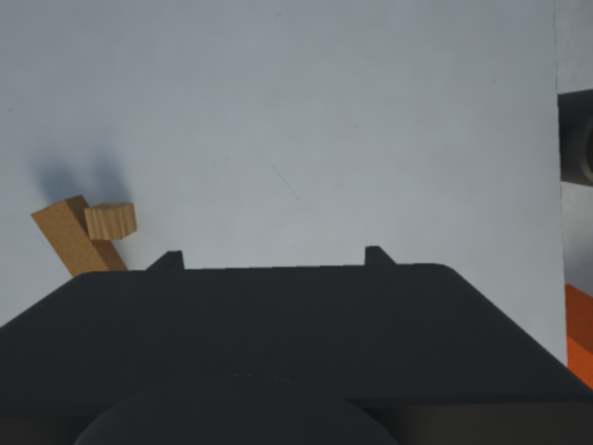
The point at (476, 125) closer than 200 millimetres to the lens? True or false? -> False
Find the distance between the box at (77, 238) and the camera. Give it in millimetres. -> 281 millimetres
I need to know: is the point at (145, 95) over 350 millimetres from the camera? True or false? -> False
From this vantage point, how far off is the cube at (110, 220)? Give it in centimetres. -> 27 centimetres
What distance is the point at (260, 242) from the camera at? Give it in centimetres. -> 30 centimetres
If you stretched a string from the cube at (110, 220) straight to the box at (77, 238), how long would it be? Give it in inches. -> 2 inches
